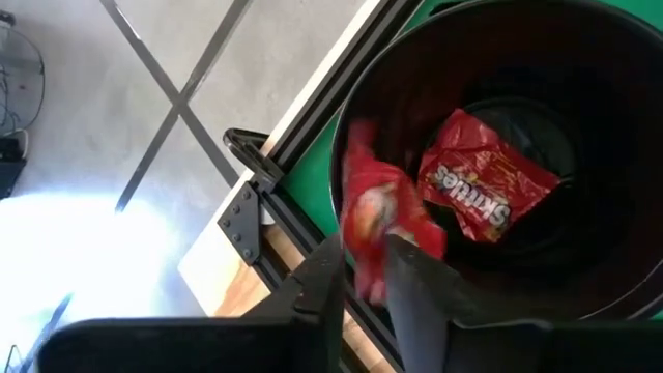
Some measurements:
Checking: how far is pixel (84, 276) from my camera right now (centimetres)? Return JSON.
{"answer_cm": 215.1}
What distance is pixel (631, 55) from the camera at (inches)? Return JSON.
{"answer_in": 4.8}
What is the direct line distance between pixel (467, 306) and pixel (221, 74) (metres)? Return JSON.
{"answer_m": 1.603}
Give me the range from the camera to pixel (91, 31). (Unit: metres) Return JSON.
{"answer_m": 1.973}
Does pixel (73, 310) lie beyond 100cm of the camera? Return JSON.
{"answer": true}
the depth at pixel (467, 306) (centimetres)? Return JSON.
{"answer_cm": 6.2}
